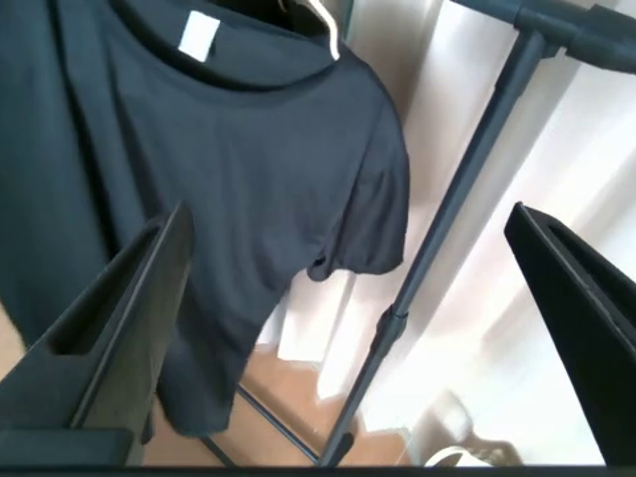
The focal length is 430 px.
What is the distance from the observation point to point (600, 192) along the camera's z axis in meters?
0.567

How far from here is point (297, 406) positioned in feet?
3.987

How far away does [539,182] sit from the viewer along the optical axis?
59.8 centimetres

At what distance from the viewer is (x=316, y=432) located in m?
1.194
